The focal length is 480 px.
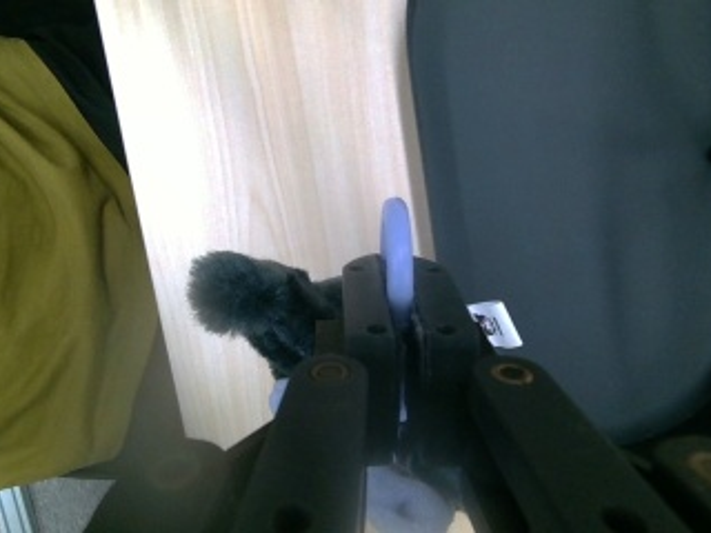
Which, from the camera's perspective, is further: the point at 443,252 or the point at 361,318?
the point at 443,252

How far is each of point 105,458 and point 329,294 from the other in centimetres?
36.2

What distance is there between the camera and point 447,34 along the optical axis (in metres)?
0.245

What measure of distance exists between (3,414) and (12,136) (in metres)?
0.197

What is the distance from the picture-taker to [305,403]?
6.4cm

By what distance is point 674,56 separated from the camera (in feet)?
0.766

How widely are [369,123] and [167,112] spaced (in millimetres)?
114

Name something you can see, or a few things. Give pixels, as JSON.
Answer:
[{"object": "fur", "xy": [241, 300]}]

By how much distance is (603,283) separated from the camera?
253 mm

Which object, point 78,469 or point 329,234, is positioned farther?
point 78,469

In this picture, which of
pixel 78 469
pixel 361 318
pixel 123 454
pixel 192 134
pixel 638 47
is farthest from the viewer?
pixel 78 469

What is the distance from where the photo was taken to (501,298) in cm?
26.1

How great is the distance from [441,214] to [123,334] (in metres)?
0.249

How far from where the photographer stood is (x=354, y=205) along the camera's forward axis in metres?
0.265

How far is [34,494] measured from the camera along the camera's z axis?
1.231 m

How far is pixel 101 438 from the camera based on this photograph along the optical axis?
0.374 m

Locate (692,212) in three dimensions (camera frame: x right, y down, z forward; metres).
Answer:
(0.168, -0.027, 0.242)

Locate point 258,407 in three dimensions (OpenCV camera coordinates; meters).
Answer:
(-0.058, 0.085, 0.290)
